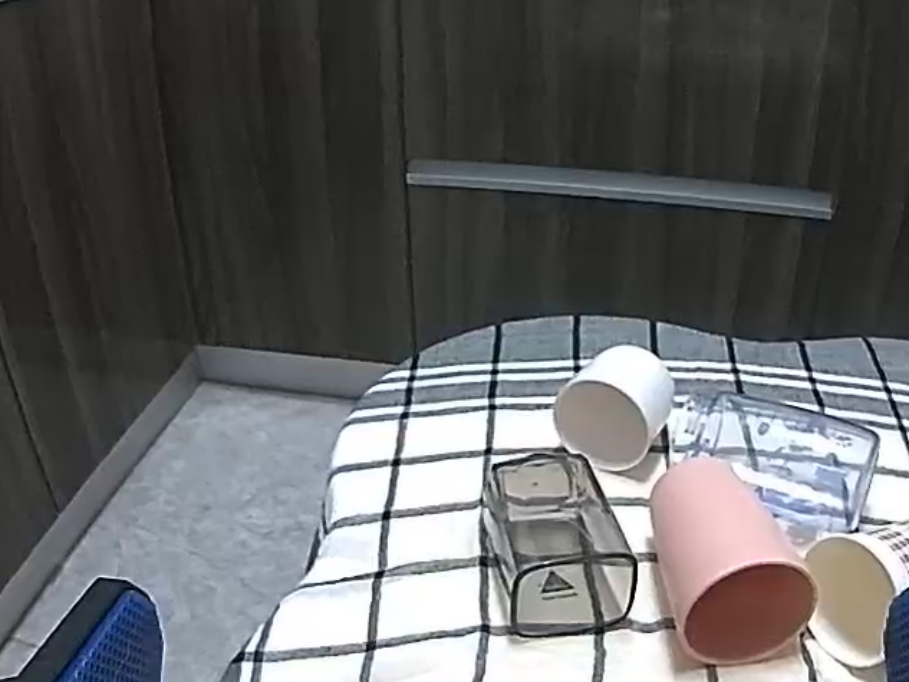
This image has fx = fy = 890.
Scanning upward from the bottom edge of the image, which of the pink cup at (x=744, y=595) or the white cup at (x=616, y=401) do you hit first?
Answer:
The pink cup
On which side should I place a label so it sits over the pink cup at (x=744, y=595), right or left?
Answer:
Right
